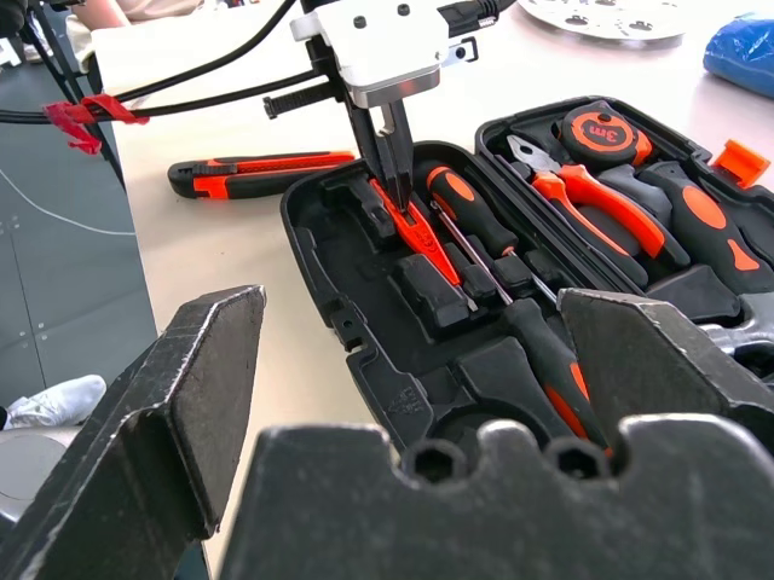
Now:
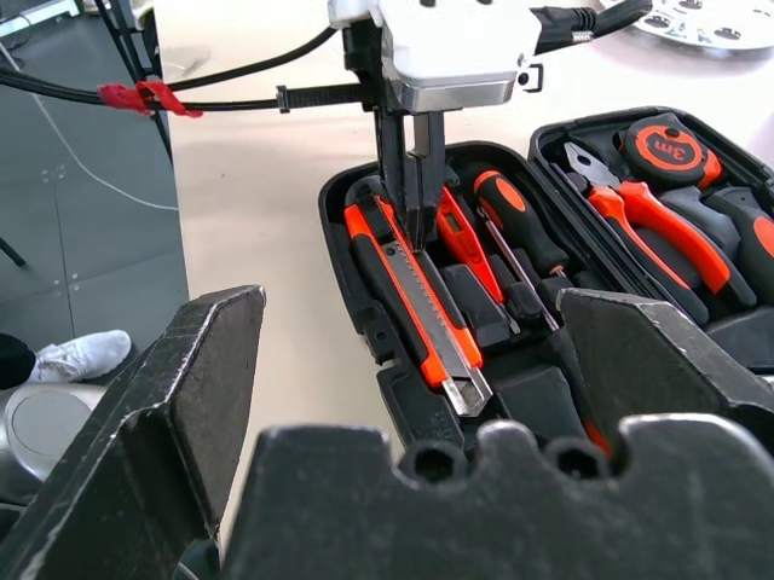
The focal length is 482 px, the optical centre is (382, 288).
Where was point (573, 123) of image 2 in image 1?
[513, 117]
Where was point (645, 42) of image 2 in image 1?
[568, 40]
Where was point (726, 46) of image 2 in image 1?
[641, 37]
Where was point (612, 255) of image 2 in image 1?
[557, 231]
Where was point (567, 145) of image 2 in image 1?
[510, 138]
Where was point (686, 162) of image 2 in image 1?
[619, 143]
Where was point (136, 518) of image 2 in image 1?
on the gripper
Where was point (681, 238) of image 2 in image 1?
[619, 211]
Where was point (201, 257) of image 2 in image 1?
[167, 276]
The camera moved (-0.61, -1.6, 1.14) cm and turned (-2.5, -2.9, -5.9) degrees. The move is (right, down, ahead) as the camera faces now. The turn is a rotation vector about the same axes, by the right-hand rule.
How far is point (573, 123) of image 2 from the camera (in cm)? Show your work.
Match in image 1: (513, 117)
Lens distortion: small
Without the rotation = (513, 117) rotated by (2.5, 2.9, 5.9) degrees = (561, 106)
Disparity in y = 106 - 123 = -17 px
Pixels from centre = 106 - 288 = -182 px
Depth = (focal length × move down - pixels from centre × move ahead) / disparity = (482 × (-1.6) - (-182) × 1.14) / (-17) = (-771.2 - (-207.48)) / (-17) = -563.72 / (-17) = 33.2 cm
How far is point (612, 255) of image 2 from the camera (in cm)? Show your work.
Match in image 1: (557, 231)
Lens distortion: small
Without the rotation = (557, 231) rotated by (2.5, 2.9, 5.9) degrees = (592, 228)
Disparity in y = 228 - 255 = -27 px
Pixels from centre = 228 - 288 = -60 px
Depth = (focal length × move down - pixels from centre × move ahead) / disparity = (482 × (-1.6) - (-60) × 1.14) / (-27) = (-771.2 - (-68.4)) / (-27) = -702.8 / (-27) = 26.0 cm
